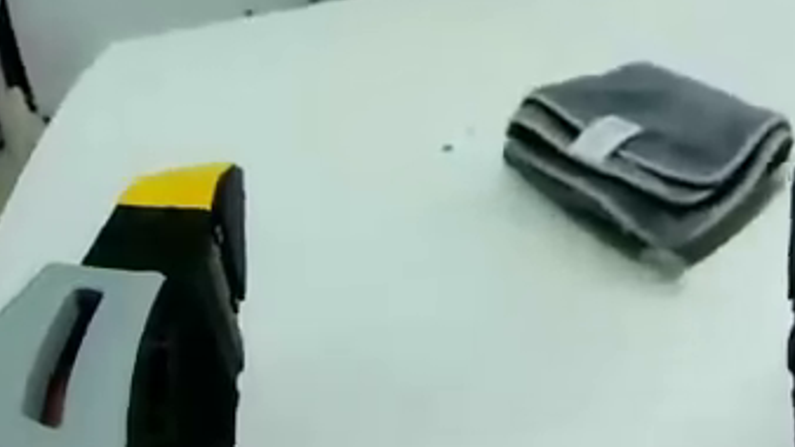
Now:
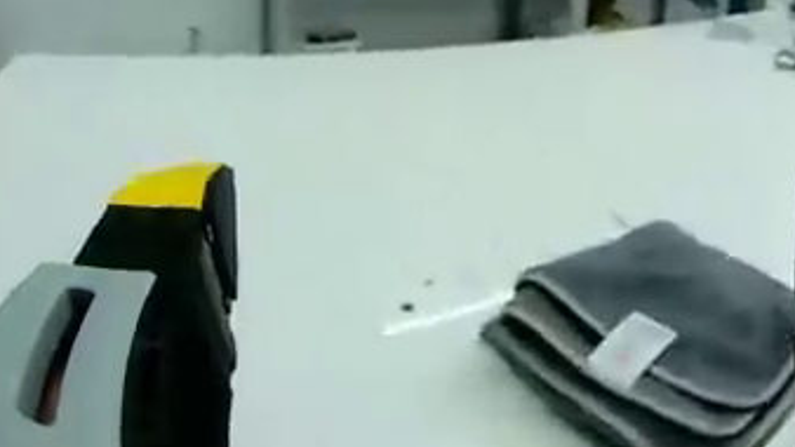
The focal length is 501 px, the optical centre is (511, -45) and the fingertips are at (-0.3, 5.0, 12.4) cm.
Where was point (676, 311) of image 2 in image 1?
[648, 117]
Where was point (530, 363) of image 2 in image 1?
[532, 161]
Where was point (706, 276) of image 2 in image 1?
[674, 92]
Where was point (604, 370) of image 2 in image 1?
[583, 152]
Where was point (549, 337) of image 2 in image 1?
[543, 135]
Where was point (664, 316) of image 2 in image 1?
[635, 118]
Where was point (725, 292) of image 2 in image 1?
[690, 103]
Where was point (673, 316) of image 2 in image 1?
[644, 119]
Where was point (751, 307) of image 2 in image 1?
[712, 113]
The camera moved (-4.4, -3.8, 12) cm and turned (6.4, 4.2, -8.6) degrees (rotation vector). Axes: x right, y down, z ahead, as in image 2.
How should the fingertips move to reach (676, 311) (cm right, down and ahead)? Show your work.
In image 1: (648, 117)
Lens distortion: too large to triangulate
Depth by eye ≈ 23.1 cm
Right of the camera ≈ 9.9 cm
Down from the camera ≈ 21.3 cm
Offset = (right, down, depth) - fingertips = (9.9, 21.3, 23.1) - (-0.3, 5.0, 12.4) = (10.2, 16.3, 10.7) cm
Between the fingers? no
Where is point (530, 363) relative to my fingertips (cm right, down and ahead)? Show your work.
In image 1: (532, 161)
Lens distortion: too large to triangulate
Depth by eye ≈ 21.0 cm
Right of the camera ≈ 1.1 cm
Down from the camera ≈ 22.8 cm
Offset = (right, down, depth) - fingertips = (1.1, 22.8, 21.0) - (-0.3, 5.0, 12.4) = (1.4, 17.8, 8.6) cm
Between the fingers? no
